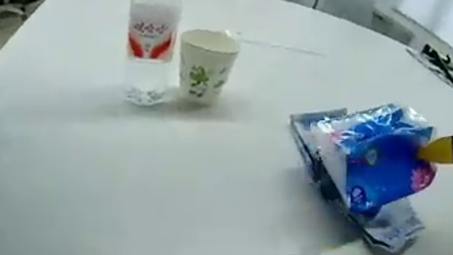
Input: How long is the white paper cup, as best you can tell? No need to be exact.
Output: ~9cm
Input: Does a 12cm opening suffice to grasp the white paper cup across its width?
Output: yes
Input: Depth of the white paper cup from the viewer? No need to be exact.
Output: ~29cm
